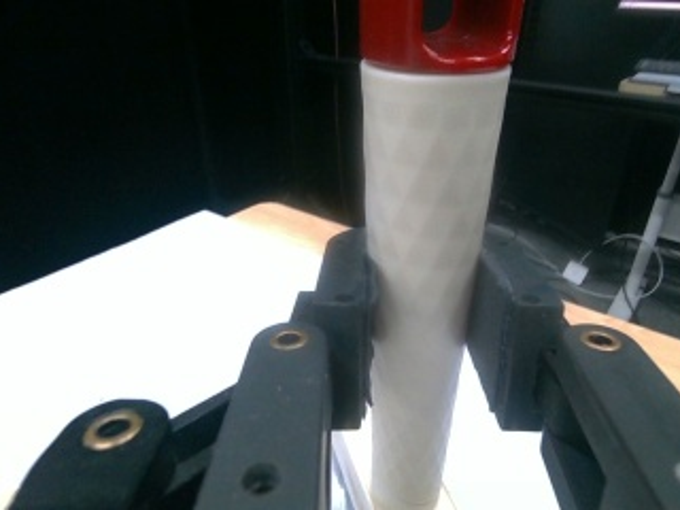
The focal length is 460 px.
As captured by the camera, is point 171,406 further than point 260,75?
No

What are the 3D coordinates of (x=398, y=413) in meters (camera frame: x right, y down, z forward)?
(0.014, 0.037, 0.108)

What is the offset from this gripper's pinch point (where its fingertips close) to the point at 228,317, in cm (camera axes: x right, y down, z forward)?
(-11.0, 4.6, 28.2)

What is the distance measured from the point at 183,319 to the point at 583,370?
37.2 centimetres

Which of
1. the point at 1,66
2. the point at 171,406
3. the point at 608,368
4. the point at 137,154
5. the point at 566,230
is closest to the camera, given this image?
the point at 608,368

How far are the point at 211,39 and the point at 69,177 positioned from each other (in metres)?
0.483

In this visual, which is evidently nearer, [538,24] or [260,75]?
[260,75]

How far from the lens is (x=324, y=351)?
0.068 metres

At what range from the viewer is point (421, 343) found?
0.306ft

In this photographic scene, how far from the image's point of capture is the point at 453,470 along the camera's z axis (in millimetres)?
261

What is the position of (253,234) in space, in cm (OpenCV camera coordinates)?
(-9.4, -2.2, 52.2)

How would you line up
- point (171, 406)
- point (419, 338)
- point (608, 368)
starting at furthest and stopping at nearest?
point (171, 406)
point (419, 338)
point (608, 368)

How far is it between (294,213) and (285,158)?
843 millimetres

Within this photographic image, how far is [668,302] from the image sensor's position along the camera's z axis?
1486 mm

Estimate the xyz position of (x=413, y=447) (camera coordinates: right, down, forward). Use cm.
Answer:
(1.9, 4.9, 11.6)

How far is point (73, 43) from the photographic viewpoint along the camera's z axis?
3.200 feet

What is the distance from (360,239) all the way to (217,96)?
1263mm

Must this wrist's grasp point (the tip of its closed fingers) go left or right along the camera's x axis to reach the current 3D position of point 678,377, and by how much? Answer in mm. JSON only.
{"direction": "right", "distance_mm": 244}

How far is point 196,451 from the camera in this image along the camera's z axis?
0.069 m

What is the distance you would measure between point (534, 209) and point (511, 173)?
180 mm

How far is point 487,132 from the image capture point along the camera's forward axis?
0.074 m

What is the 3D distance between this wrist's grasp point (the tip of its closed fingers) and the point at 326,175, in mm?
1359

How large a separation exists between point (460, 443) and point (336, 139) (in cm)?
121.4

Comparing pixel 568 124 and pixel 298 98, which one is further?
pixel 568 124

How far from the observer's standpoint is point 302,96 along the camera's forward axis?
4.252ft

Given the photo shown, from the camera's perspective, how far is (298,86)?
50.20 inches

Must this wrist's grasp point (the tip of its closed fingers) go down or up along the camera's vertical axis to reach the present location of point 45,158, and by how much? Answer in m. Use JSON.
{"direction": "up", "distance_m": 0.202}
